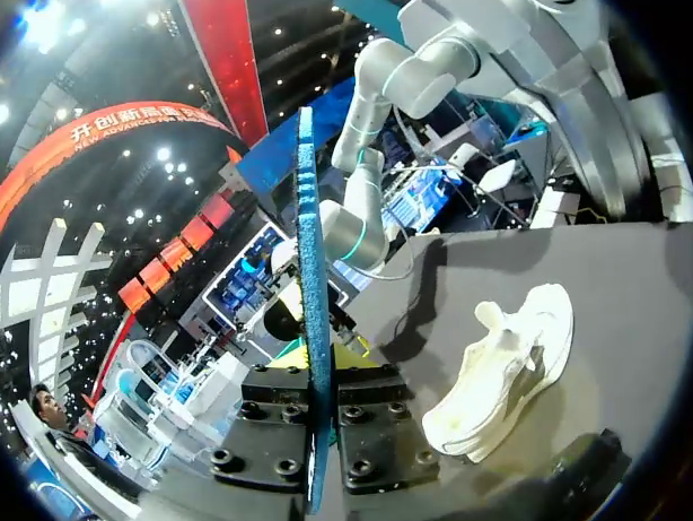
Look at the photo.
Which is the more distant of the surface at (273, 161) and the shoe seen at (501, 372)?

The surface at (273, 161).

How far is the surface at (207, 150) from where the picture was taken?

14.7 feet.

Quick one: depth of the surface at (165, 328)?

17.2 feet.

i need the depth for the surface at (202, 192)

17.6 feet.

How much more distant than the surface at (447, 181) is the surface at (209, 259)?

10.6 feet.

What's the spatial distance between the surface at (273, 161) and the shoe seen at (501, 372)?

8.4 feet.

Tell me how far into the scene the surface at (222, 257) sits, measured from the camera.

19.2 feet.

